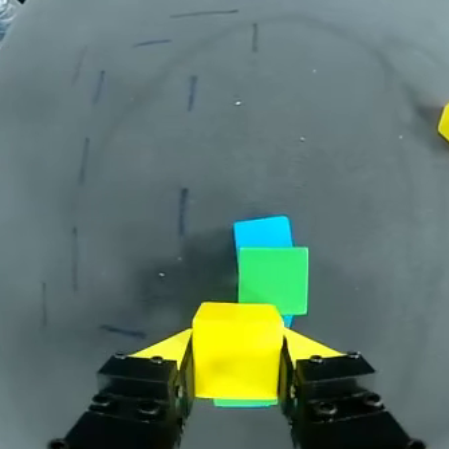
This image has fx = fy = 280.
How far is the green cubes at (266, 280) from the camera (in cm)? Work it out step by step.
Physical size ≈ 3.0 cm
Edges: (239, 280), (307, 280)
Size in pixels = 307 - 239 = 68 px
Distance = focal length × physical size / size in pixels = 280 × 3.0 / 68 = 12.4 cm
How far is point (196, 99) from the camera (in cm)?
19.2
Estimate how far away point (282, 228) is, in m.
0.150
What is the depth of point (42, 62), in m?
0.210
